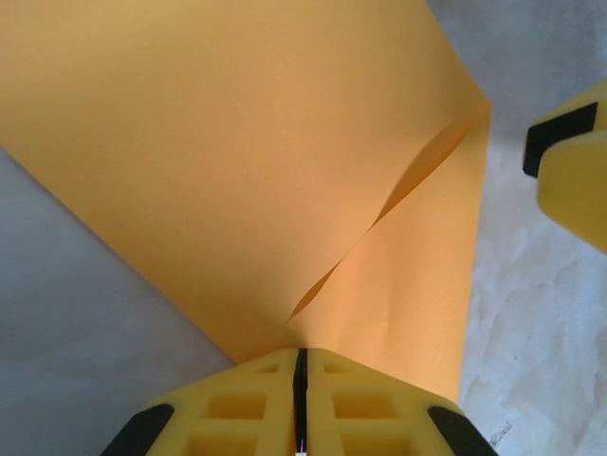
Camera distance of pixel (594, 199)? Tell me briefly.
Estimated at 7.1 cm.
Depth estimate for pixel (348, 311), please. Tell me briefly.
Around 10.0 cm.
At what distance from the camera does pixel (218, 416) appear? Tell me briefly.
Roughly 7.1 cm.
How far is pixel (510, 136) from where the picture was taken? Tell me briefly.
About 12.6 cm from the camera.
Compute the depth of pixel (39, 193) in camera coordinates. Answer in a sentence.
It's 6.6 cm away.
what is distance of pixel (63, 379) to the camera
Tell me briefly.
About 7.0 cm.
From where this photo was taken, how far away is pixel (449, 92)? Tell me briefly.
Roughly 11.1 cm from the viewpoint.
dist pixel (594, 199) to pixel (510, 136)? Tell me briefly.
Straight line: 6.3 cm.
